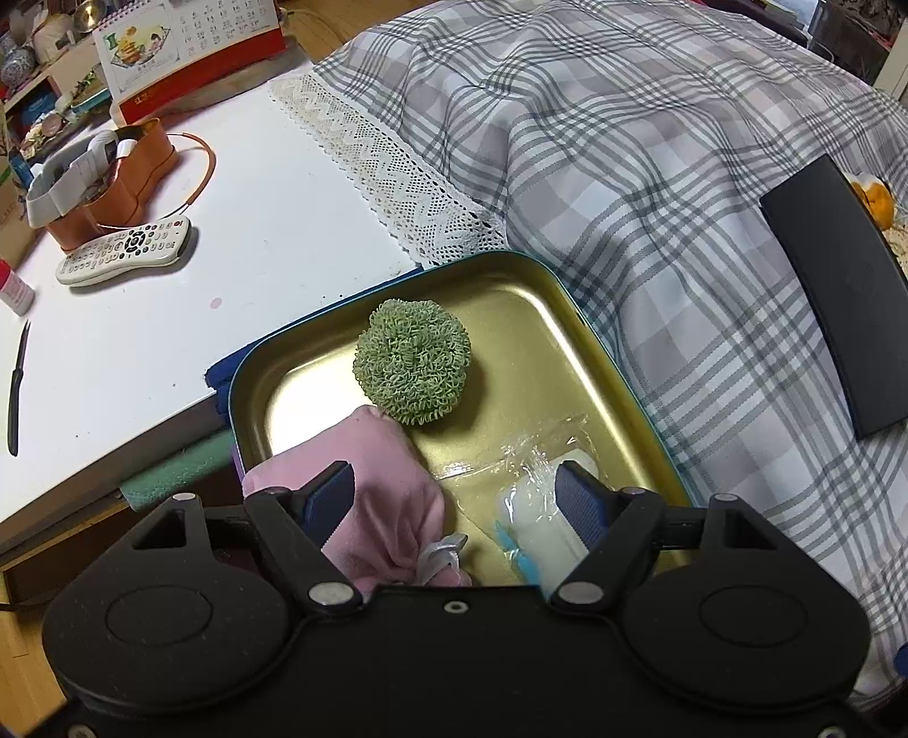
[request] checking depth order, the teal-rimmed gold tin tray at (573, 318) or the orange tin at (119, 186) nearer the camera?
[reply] The teal-rimmed gold tin tray
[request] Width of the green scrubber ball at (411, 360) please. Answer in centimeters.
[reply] 5.8 cm
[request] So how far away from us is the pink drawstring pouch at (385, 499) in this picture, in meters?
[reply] 0.170 m
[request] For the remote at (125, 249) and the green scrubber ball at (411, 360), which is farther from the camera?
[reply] The remote
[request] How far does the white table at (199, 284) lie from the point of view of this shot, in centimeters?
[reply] 28.8 cm
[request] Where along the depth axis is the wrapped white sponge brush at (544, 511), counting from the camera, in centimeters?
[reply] 18.8 cm
